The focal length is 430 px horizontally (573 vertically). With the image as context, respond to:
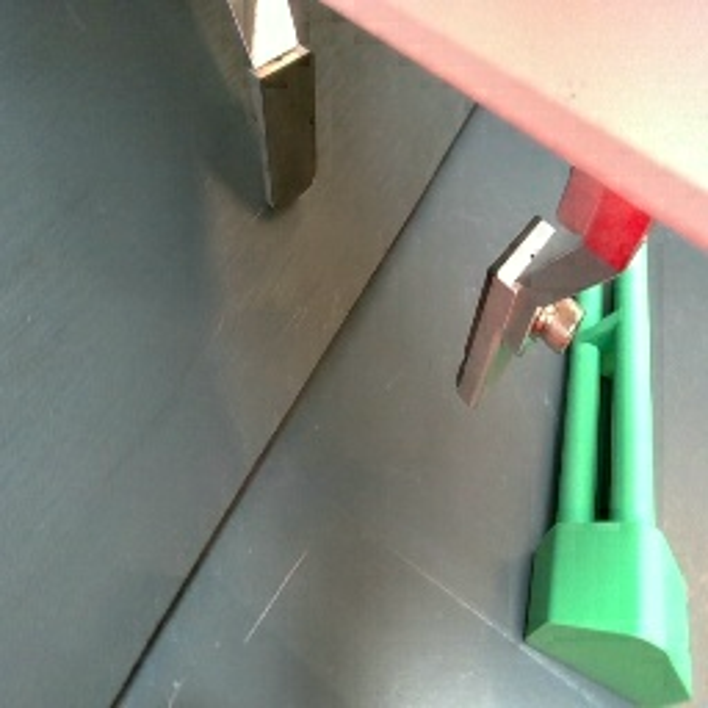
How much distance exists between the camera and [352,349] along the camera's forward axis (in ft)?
0.637

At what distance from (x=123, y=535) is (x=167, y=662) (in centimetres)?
3.6

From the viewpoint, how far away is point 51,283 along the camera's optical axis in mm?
120

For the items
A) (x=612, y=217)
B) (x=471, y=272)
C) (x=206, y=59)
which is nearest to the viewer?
(x=612, y=217)

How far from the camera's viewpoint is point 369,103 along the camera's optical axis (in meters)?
0.206

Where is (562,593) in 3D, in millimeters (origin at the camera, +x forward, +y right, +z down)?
(128, 65, 53)

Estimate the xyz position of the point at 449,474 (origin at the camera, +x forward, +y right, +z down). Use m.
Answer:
(0.169, 0.040, 0.034)

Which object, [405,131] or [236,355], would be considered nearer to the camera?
[236,355]

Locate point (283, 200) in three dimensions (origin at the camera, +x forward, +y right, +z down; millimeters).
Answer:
(164, -24, -45)

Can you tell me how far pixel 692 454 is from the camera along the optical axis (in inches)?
6.89

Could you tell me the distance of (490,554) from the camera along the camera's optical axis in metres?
0.155

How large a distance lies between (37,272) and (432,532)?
140 mm

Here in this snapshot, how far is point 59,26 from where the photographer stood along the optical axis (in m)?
0.123

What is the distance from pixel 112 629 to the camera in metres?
0.127

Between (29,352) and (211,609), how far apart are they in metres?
0.082

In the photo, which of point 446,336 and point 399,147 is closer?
point 446,336

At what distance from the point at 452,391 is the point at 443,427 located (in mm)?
14

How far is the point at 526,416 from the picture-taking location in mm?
181

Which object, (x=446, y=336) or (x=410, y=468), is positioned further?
(x=446, y=336)

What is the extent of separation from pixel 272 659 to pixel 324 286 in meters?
0.107

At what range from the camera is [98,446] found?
0.414 feet

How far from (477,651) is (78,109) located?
0.578 feet

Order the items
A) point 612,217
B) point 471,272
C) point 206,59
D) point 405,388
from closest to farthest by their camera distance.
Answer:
point 612,217
point 206,59
point 405,388
point 471,272
